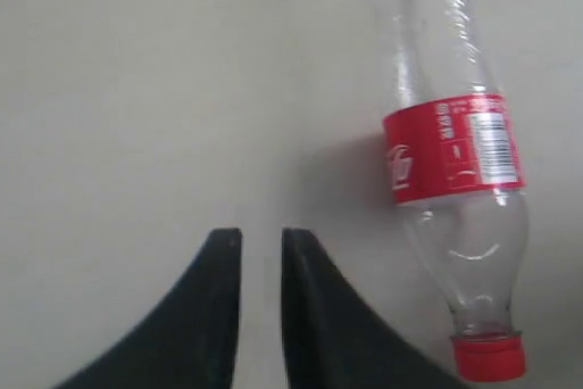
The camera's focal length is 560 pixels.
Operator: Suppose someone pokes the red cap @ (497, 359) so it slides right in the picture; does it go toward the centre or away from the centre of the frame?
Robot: away from the centre
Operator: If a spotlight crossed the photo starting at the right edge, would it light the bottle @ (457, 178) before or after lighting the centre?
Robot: before
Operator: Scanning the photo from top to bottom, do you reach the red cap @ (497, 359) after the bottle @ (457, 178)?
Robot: yes
